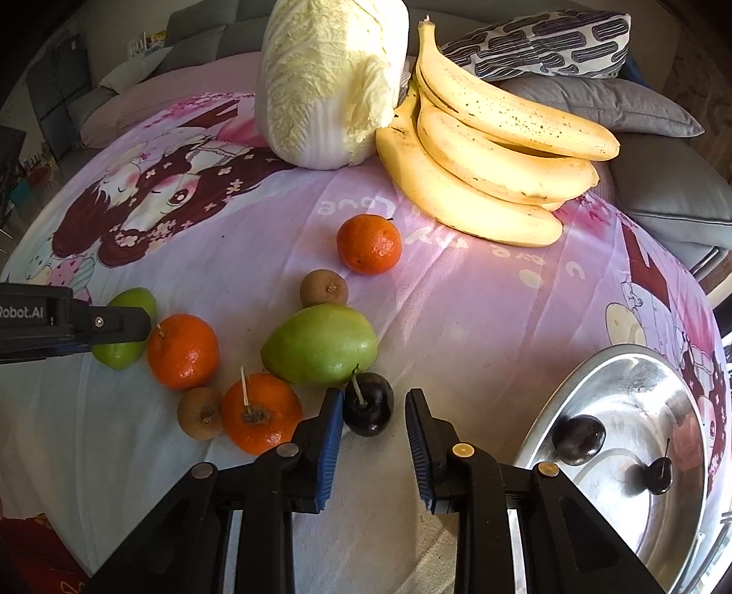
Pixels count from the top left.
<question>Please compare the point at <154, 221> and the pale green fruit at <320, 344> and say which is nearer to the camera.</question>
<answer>pale green fruit at <320, 344></answer>
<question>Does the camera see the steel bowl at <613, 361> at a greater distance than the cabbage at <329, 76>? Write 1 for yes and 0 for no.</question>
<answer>0</answer>
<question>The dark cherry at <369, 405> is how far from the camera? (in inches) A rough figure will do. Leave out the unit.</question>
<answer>4</answer>
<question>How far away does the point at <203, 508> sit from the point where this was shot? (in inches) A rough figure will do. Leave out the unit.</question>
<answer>2</answer>
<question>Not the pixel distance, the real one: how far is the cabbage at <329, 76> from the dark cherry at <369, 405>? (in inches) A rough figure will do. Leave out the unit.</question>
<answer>7</answer>
